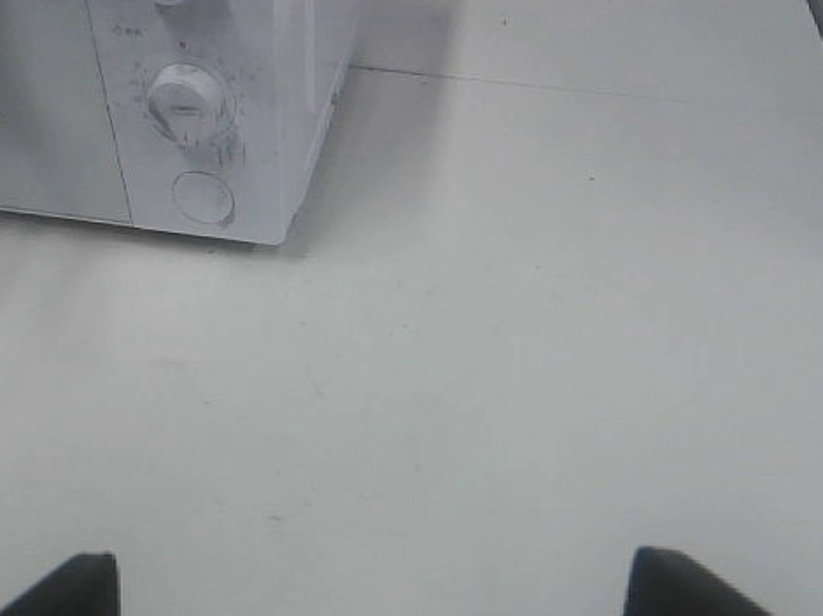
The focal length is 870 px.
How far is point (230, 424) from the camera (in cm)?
45.0
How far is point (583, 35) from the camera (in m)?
0.735
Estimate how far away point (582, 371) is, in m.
0.485
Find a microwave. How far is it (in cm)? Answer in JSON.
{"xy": [156, 114], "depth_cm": 44.6}
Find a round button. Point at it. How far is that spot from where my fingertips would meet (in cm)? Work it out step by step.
Where the fingertips would meet: at (374, 613), depth ≈ 12.0 cm
Round button: at (203, 200), depth ≈ 50.3 cm
Forward = object depth − fingertip depth = 50.3 − 12.0 = 38.3 cm
Right of the fingertips ≈ -9.7 cm
Down from the fingertips ≈ -13.8 cm
Straight-line distance = √(forward² + right² + down²) = √(38.3² + (-9.7)² + (-13.8)²) = 41.8 cm
